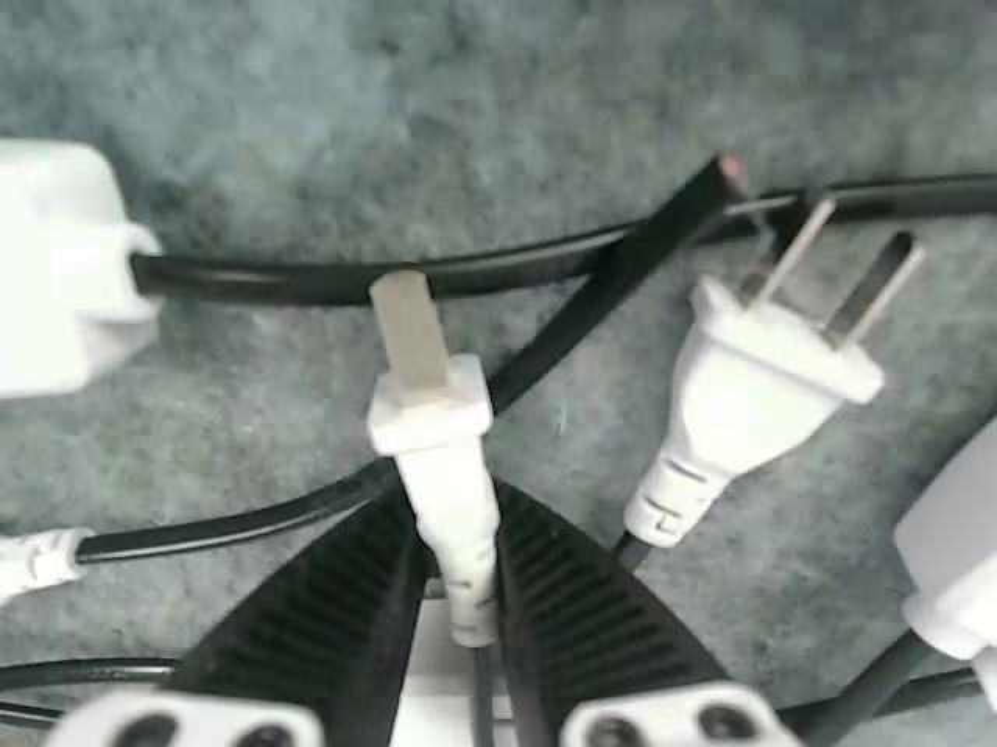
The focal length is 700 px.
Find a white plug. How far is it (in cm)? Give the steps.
Location: (73, 315)
Edges: (80, 145), (80, 388)
Apparent size = 388 − 145 = 243 px
True size ≈ 3.1 cm
Distance from the camera = focal length × true size / apparent size = 700 × 3.1 / 243 = 8.9 cm
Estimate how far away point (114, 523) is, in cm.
13.3
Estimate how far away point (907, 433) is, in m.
0.112
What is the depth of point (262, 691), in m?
0.079
